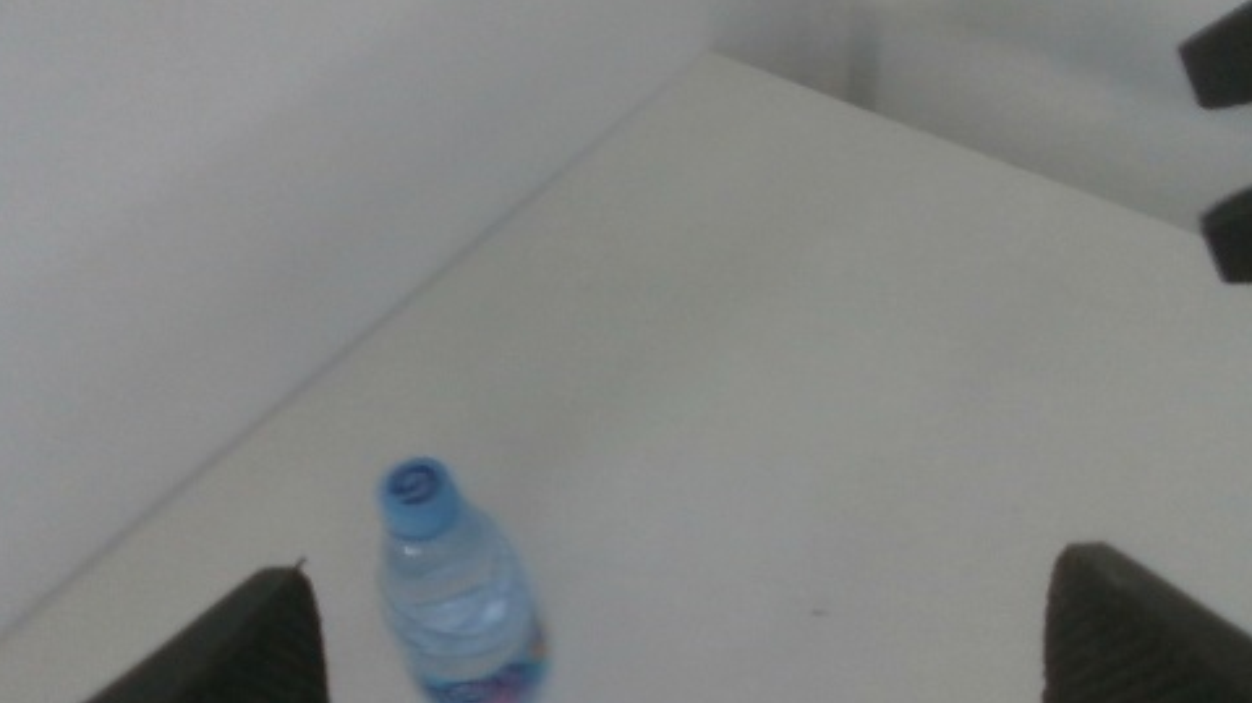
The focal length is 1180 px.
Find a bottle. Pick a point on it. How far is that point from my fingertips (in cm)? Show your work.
Where the fingertips would meet: at (685, 648), depth ≈ 11.9 cm
Bottle: at (456, 597), depth ≈ 50.2 cm
Forward = object depth - fingertip depth = 50.2 - 11.9 = 38.3 cm
Right of the fingertips ≈ -8.4 cm
Down from the fingertips ≈ 7.8 cm
Distance = √(forward² + right² + down²) = √(38.3² + (-8.4)² + 7.8²) = 40.0 cm
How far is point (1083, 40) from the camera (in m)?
0.886
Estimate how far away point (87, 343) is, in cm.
62.2
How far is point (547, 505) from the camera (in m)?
0.680
